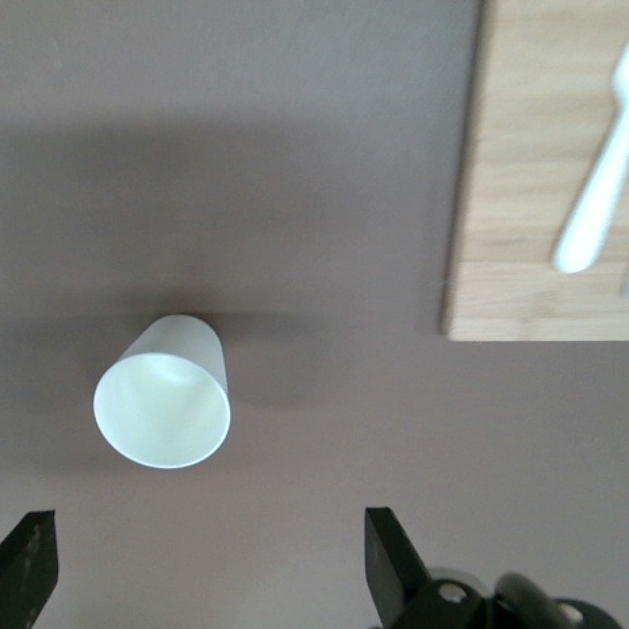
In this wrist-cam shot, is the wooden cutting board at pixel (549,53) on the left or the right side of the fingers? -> Right.
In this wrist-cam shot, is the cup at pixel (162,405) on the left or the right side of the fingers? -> Left.
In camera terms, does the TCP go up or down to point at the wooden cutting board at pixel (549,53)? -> Up.
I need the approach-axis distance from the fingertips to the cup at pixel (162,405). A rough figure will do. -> 8 in.
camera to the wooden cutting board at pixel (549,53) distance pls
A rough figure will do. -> 11 in.
